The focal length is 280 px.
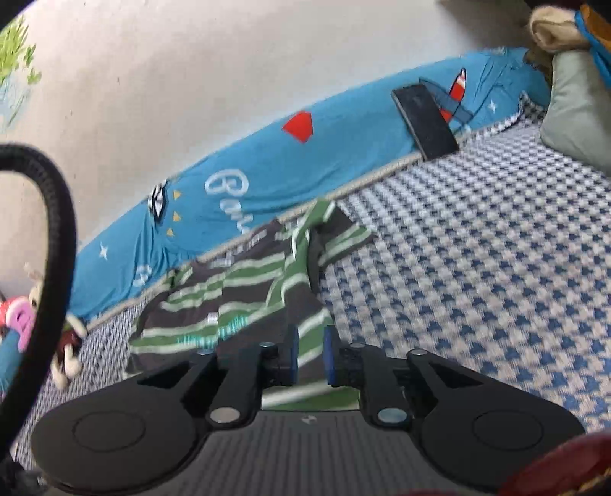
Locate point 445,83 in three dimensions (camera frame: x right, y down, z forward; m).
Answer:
(0.284, -0.376, 0.454)

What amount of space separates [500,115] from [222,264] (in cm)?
66.5

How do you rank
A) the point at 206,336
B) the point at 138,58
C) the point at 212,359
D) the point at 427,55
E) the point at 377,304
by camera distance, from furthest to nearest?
the point at 427,55 → the point at 138,58 → the point at 206,336 → the point at 377,304 → the point at 212,359

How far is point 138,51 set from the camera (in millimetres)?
419

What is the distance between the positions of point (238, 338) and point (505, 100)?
0.71 m

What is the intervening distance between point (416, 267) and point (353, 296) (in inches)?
3.13

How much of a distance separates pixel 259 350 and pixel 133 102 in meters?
0.68

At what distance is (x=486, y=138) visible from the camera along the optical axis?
0.44 m

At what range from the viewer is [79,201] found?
0.58m

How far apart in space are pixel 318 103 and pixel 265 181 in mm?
190

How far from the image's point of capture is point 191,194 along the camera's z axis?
0.53 metres

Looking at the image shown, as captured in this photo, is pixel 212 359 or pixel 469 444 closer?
pixel 469 444

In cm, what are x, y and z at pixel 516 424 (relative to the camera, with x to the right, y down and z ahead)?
(4.7, 3.6, 4.3)

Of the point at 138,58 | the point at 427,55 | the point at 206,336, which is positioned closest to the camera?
the point at 206,336

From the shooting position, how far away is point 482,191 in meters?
0.34

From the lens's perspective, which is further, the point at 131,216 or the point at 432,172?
the point at 131,216

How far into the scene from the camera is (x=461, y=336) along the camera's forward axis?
22.1cm

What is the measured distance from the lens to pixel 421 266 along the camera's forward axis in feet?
1.00

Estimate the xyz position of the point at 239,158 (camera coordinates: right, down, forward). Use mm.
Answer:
(-132, -203, 512)

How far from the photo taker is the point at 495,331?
0.671 ft

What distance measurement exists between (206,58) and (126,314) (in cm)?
59.8

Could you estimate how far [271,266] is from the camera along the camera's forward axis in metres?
0.42

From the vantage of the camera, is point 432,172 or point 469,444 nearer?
point 469,444
